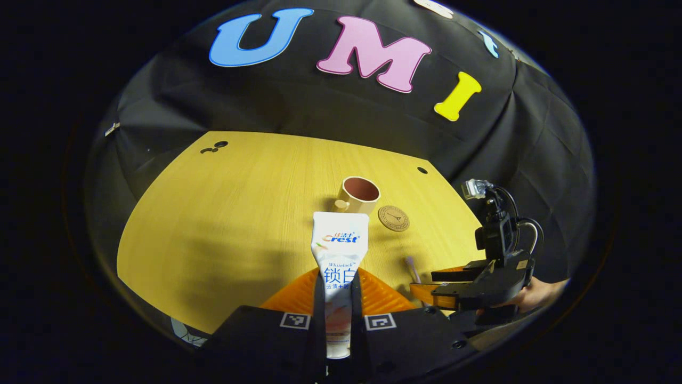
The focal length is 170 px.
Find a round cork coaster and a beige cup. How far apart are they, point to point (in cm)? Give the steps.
Round cork coaster: pixel (394, 219), depth ≈ 40.9 cm
Beige cup: pixel (351, 204), depth ≈ 30.3 cm
Difference in the image plane ≈ 12.6 cm
Depth difference = 40.9 − 30.3 = 10.6 cm
Distance = √(difference in the image plane² + depth difference²) = √(12.6² + 10.6²) = 16.5 cm
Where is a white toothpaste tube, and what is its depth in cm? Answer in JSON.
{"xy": [339, 228], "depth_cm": 13.4}
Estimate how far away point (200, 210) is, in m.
0.27
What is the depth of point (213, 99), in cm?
40.2
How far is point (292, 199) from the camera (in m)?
0.38
